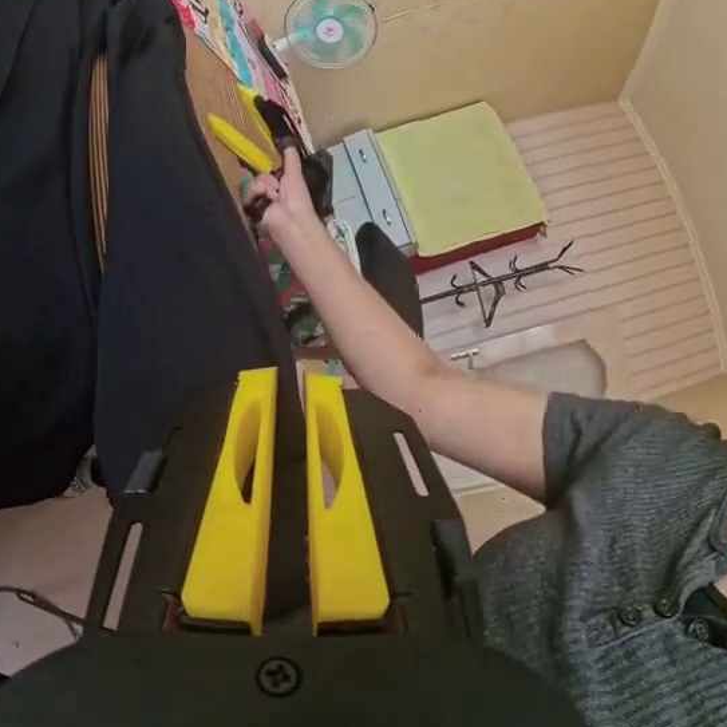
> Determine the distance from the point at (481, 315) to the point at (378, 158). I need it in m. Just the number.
1.28
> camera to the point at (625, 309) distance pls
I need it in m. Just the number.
2.48
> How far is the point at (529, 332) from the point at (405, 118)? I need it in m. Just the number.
1.74
